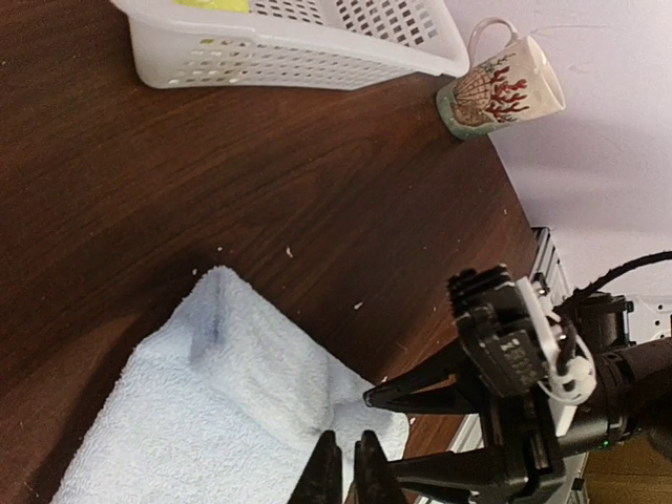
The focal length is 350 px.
Question: Depth order question: does point (351,147) come after point (570,489) going away from the camera? Answer yes or no.
Answer: no

Question: From the camera, how far is point (310,36), in cm?
Answer: 13.7 centimetres

Question: Distance of point (105,47) from the lens, in cm?
Answer: 16.8 centimetres

Question: Please tell me the depth of point (182,370) as seen from the camera. [cm]
Answer: 16.9 centimetres

Question: Tell me how far into the scene point (282,127) sits, measured from the camera. [cm]
Answer: 25.0 centimetres

Question: Give the 3D distance separating point (105,47) and point (351,147). [cm]
Answer: 21.0 centimetres

